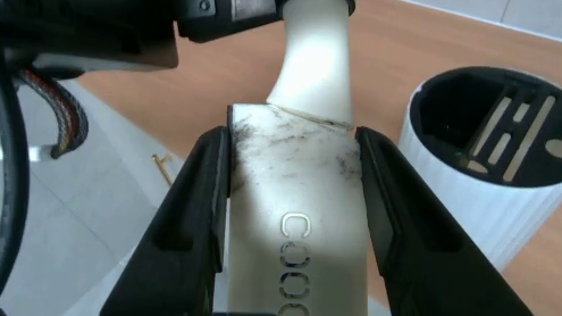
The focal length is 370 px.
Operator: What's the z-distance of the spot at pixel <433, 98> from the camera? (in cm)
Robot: 36.1 centimeters
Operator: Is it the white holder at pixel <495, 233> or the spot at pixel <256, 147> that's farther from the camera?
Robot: the white holder at pixel <495, 233>
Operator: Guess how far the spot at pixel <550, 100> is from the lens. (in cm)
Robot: 33.6 centimeters
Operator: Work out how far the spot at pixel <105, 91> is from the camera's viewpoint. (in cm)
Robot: 81.4 centimeters
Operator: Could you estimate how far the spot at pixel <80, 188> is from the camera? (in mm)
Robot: 1054 millimeters
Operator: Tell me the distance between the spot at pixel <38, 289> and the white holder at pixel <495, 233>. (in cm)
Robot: 126.2 centimeters
